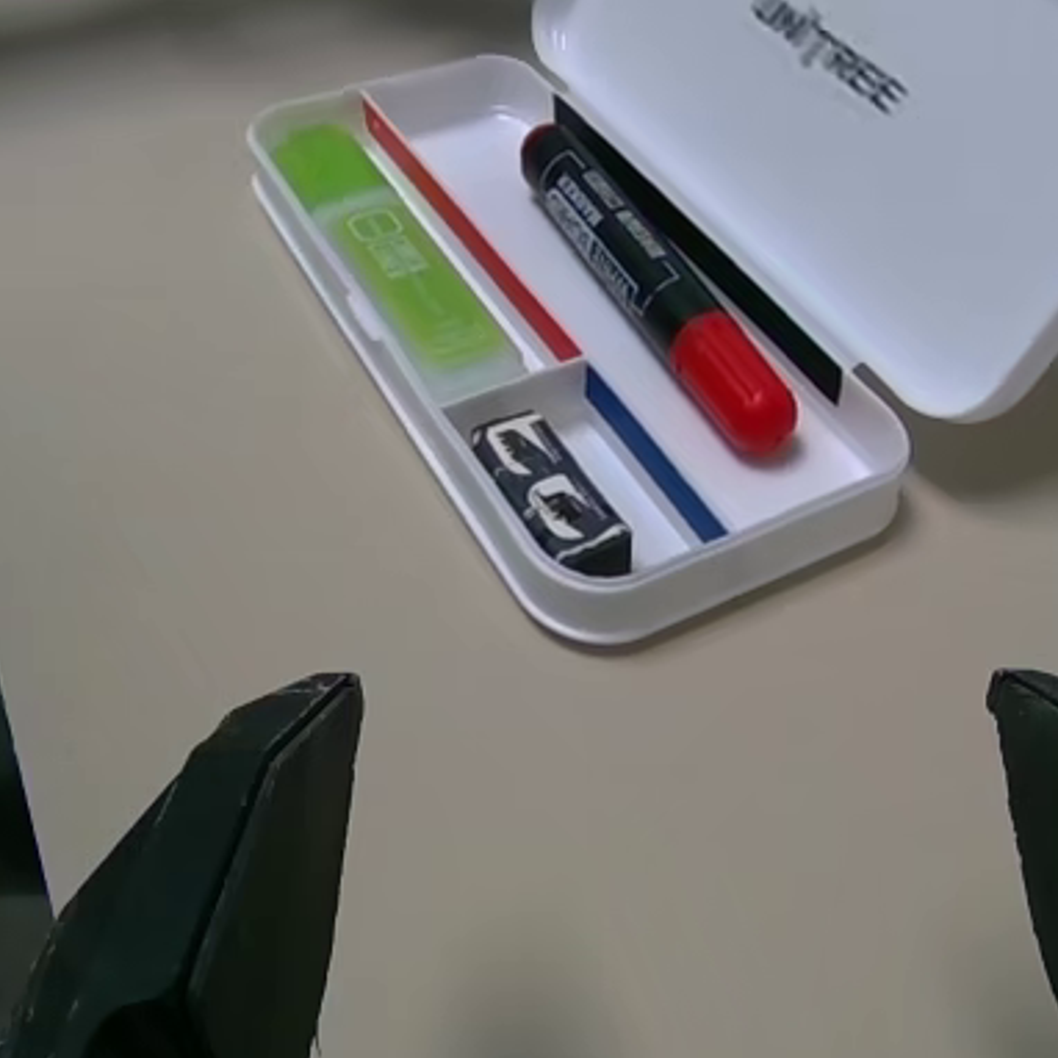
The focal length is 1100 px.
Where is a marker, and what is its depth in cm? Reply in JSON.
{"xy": [740, 394], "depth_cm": 22.8}
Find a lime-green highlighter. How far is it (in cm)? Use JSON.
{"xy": [458, 347], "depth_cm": 24.0}
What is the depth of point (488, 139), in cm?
30.5
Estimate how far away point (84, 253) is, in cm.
27.5
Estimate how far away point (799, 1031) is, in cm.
16.0
